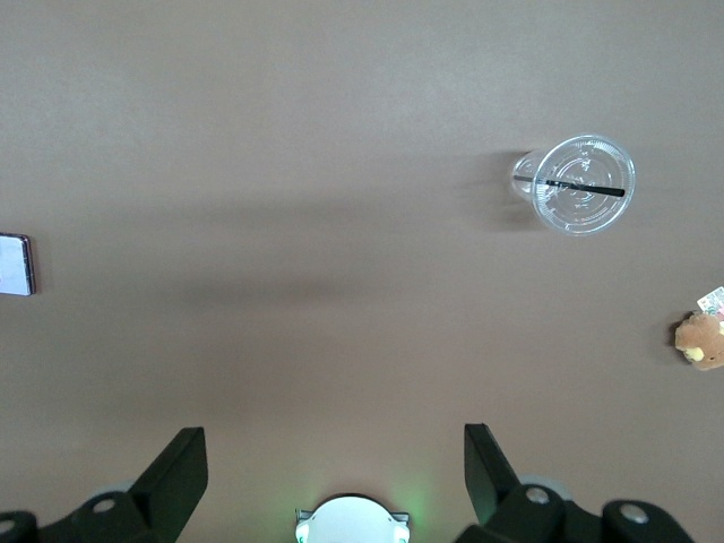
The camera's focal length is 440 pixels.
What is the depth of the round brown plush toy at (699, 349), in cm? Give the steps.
Physical span ~ 7.8 cm
Opposite edges: (699, 313), (699, 369)
Span in pixels = 369 - 313 = 56 px
Depth = focal length * physical span / span in pixels = 440 * 7.8 / 56 = 61.3 cm
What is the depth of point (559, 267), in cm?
58.7
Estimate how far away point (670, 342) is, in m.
0.61
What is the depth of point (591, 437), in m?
0.66
